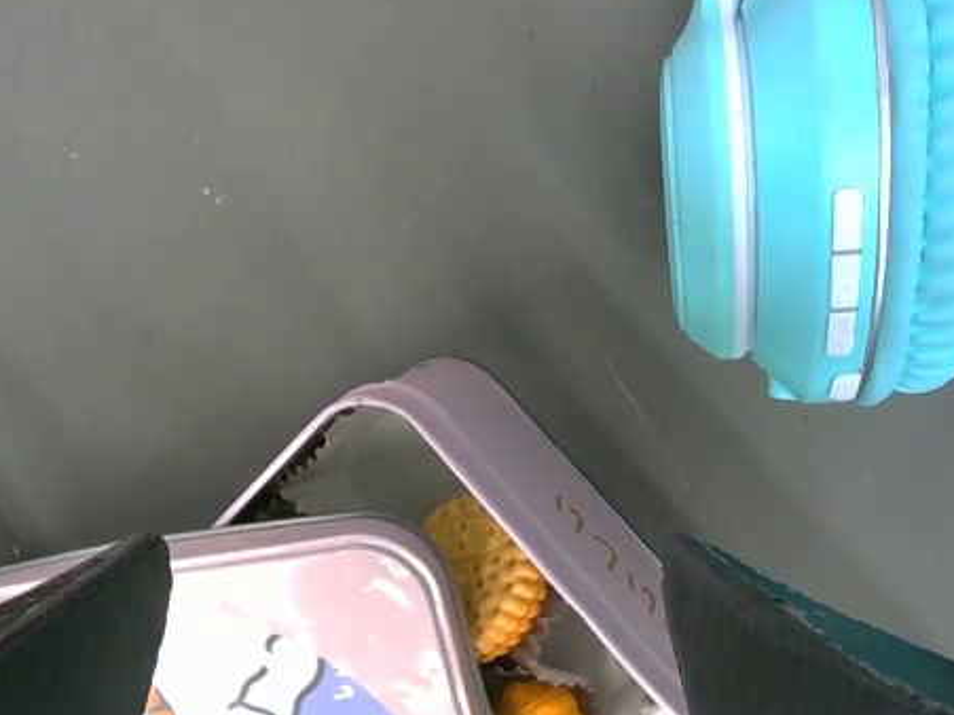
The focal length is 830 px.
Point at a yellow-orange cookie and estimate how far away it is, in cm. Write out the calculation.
Location: (504, 591)
Opposite edges: (460, 498), (521, 640)
Apparent size = sqrt((521 - 460)^2 + (640 - 498)^2) = 155 px
True size ≈ 4.2 cm
Distance from the camera = focal length * true size / apparent size = 830 * 4.2 / 155 = 22.5 cm
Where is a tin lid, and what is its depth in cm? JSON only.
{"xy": [316, 694], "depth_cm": 21.1}
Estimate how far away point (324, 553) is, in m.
0.198
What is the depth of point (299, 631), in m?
0.207
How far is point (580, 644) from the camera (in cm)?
22.4
